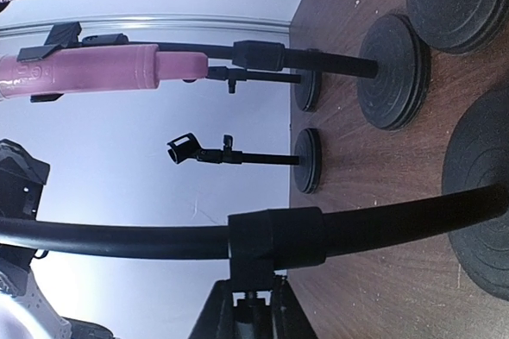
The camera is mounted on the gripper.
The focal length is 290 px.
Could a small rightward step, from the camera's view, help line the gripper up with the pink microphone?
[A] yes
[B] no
B
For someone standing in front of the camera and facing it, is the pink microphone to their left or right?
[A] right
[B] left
A
